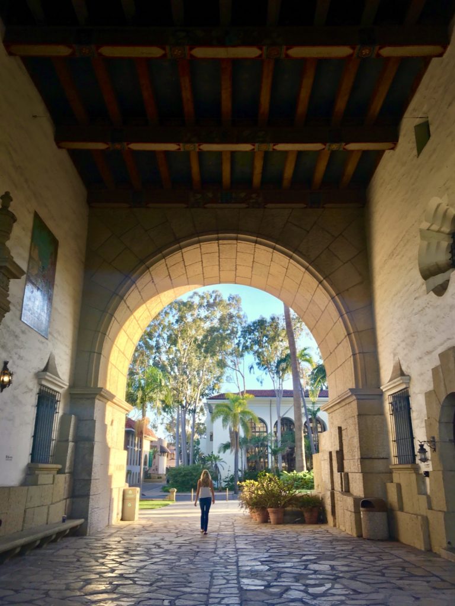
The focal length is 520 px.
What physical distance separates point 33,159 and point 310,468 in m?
27.4

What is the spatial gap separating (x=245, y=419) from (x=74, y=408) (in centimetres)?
2210

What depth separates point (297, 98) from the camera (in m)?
8.34

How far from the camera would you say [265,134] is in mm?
8656

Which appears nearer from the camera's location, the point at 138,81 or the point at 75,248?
the point at 138,81

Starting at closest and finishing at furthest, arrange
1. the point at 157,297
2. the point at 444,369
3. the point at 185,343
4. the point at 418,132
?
the point at 444,369, the point at 418,132, the point at 157,297, the point at 185,343

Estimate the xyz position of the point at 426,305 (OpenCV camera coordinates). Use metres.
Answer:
(2.75, 0.04, 7.15)

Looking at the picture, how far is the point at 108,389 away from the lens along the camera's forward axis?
10.5m

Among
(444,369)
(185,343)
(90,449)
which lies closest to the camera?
(444,369)

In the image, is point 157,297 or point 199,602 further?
point 157,297

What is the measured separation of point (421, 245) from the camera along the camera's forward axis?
7.40 m

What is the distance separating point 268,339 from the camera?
31.8 m

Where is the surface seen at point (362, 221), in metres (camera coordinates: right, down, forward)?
(2.73, -1.66, 10.47)

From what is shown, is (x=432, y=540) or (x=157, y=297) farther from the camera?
(x=157, y=297)

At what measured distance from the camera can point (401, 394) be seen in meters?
8.29

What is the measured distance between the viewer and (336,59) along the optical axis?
751 centimetres

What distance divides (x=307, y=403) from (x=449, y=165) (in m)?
30.8

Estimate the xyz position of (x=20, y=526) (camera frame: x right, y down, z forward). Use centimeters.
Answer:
(-274, 296, 684)

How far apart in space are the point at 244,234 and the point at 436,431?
5.50m

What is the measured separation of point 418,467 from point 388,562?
1666 mm

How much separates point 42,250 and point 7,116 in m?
2.04

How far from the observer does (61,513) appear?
27.8ft

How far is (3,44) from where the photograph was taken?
6812 mm
